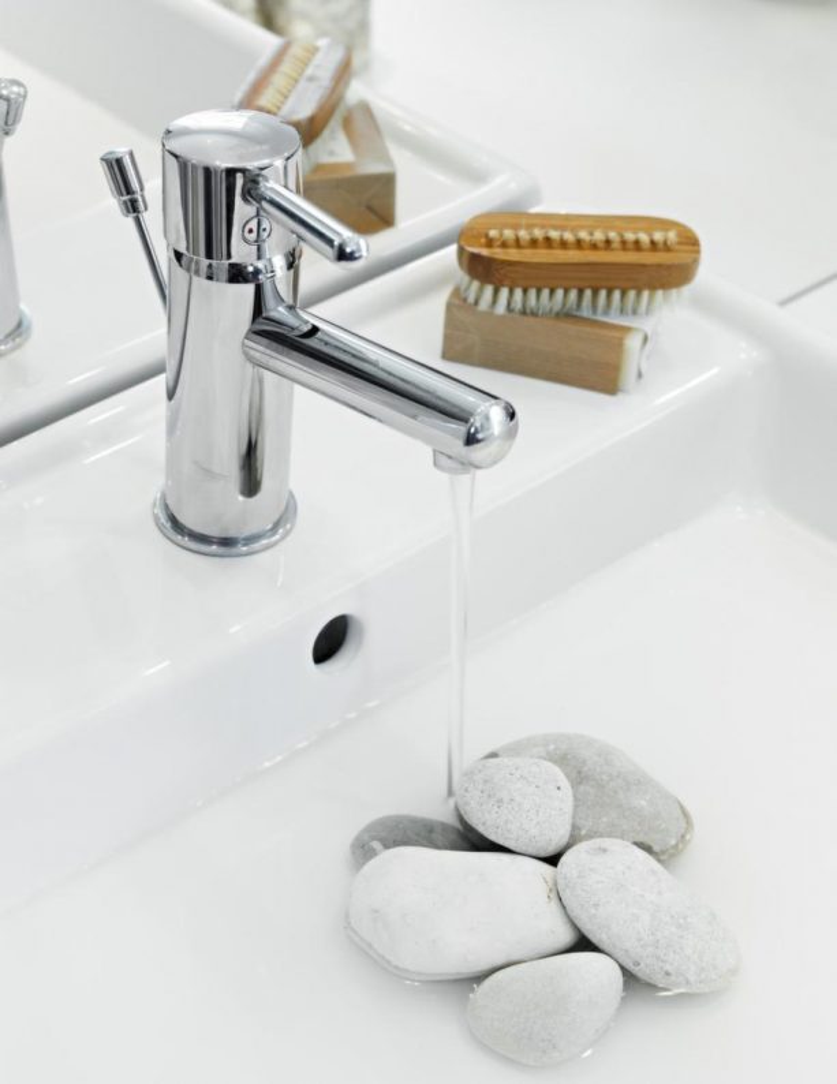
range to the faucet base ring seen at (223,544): 849mm
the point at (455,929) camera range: 767mm
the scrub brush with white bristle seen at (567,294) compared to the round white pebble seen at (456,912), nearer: the round white pebble
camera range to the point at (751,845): 831mm
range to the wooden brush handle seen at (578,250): 888mm
